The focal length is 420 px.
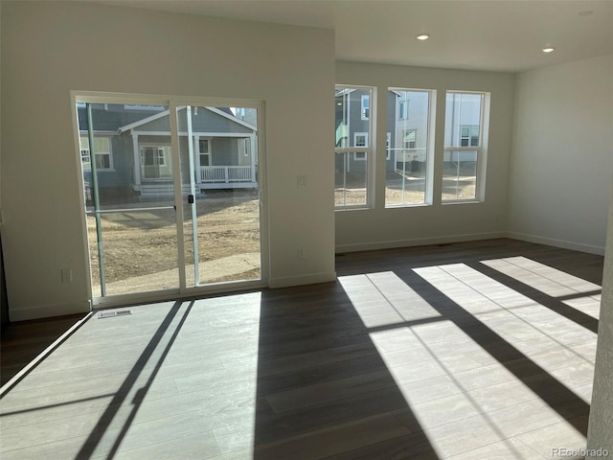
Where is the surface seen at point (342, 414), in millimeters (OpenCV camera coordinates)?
(194, 998, 2287)

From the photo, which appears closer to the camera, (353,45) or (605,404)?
(605,404)

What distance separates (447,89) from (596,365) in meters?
6.13

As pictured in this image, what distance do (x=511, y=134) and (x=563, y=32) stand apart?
8.41 feet

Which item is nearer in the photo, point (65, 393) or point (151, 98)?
point (65, 393)

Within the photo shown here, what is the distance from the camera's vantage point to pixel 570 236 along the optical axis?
622cm

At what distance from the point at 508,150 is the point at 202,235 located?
5.30 metres

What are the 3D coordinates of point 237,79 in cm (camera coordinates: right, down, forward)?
(-67, -146, 409)

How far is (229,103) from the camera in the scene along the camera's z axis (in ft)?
13.7

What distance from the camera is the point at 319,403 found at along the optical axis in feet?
7.84

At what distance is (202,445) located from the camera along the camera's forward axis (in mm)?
2045

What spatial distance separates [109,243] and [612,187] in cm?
406

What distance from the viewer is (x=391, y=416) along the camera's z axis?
7.43 ft

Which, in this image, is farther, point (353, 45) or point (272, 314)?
point (353, 45)

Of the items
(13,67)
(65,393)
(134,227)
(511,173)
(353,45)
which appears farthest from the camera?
(511,173)

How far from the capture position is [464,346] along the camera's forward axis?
310 cm

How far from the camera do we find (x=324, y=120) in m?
4.46

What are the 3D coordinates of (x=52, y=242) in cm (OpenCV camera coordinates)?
(-223, 11, 370)

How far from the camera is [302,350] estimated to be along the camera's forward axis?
121 inches

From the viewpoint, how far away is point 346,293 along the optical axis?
430 cm

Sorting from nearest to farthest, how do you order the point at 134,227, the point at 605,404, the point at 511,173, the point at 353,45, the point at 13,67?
the point at 605,404
the point at 13,67
the point at 134,227
the point at 353,45
the point at 511,173

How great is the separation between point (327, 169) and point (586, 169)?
13.0 feet

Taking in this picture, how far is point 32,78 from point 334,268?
135 inches
